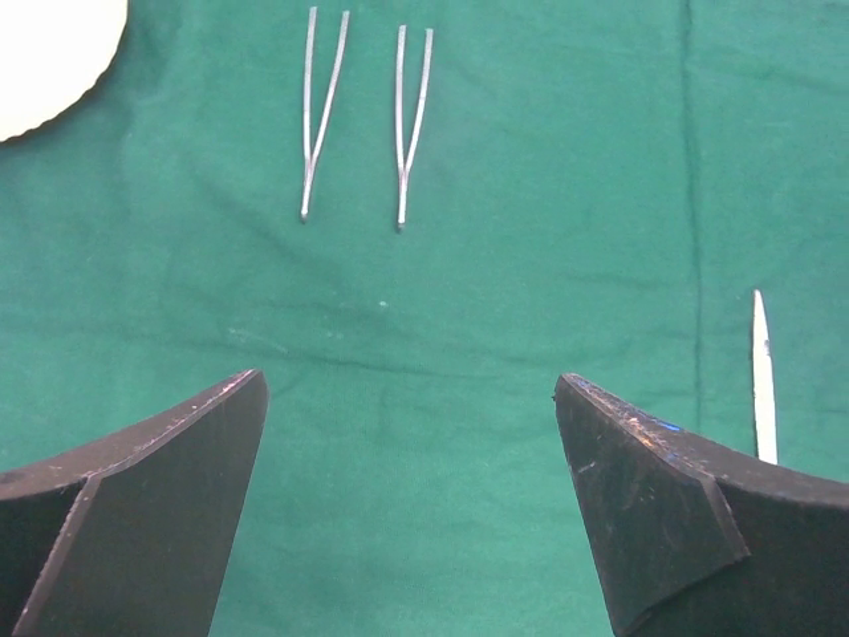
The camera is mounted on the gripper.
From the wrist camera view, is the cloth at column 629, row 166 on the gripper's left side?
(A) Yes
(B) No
(B)
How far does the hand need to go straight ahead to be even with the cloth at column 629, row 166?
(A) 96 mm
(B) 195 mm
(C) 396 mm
(B)
